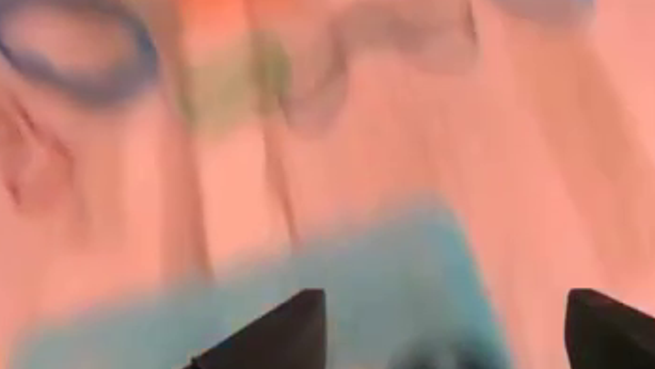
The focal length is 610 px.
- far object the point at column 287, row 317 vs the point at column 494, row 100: The point at column 494, row 100
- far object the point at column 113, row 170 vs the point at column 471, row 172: The point at column 113, row 170
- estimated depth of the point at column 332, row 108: 353 millimetres
